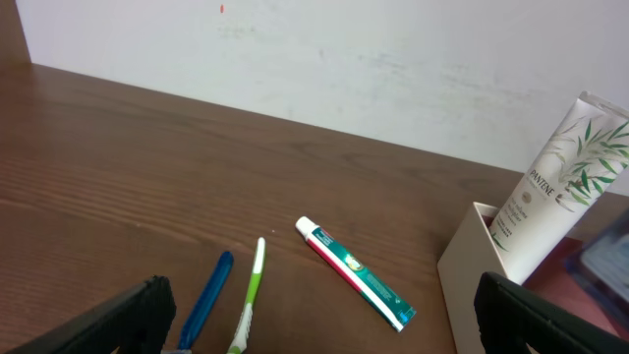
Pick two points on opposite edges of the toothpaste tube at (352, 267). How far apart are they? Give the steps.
Real size ≈ 14.4 cm
Edge pixels: (301, 217), (407, 321)
Size in pixels = √((407 - 301)² + (321 - 217)²) = 148 px
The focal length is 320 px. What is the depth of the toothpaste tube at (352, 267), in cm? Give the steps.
Distance from the camera = focal length · real size / size in pixels = 320 · 14.4 / 148 = 31.1 cm
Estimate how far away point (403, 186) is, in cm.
49.1
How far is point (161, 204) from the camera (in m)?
0.351
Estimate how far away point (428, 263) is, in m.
0.360
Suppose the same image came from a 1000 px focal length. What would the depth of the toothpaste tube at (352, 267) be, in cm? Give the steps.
Distance from the camera = focal length · real size / size in pixels = 1000 · 14.4 / 148 = 97.3 cm
